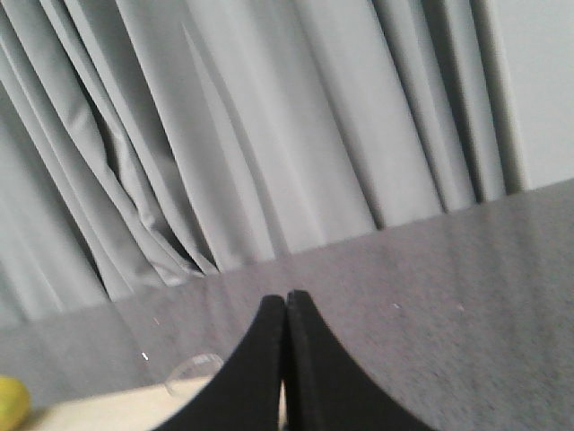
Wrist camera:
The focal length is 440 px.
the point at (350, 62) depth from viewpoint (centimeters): 66.7
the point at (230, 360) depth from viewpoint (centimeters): 8.2
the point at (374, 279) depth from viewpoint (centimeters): 59.2
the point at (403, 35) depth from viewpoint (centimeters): 64.3
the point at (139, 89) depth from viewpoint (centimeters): 71.7
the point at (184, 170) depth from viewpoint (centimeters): 73.5
